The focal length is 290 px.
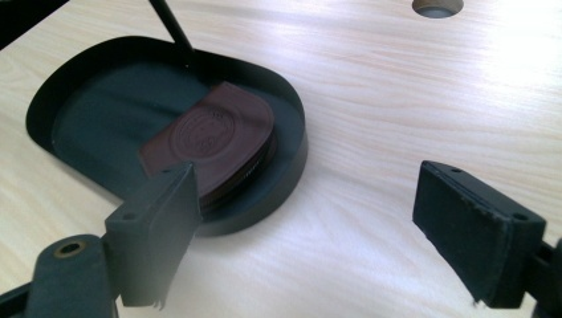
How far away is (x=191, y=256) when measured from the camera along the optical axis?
0.21m

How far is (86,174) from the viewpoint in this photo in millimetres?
251

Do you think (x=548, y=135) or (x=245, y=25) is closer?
(x=548, y=135)

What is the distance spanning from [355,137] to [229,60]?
0.443 ft

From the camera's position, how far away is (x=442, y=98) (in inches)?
9.41

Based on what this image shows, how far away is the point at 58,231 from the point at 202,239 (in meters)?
0.13

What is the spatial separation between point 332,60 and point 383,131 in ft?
0.32

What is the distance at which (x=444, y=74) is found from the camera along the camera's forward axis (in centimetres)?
25.1

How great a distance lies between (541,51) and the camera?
24.5 centimetres

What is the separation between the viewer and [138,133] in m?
0.28

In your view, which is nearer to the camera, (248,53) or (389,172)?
(389,172)

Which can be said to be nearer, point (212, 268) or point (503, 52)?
point (212, 268)

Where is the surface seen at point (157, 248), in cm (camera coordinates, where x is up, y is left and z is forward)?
(-2.2, 3.0, 6.9)

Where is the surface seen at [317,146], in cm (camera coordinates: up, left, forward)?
(1.0, -3.0, 23.7)

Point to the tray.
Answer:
(292, 159)

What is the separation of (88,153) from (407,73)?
31.2 centimetres

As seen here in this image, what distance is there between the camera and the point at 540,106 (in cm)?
21.9

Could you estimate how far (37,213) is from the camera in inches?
9.88

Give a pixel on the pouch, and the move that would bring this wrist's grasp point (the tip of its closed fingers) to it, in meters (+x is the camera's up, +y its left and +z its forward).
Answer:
(211, 135), offset (0.024, 0.063, 0.112)
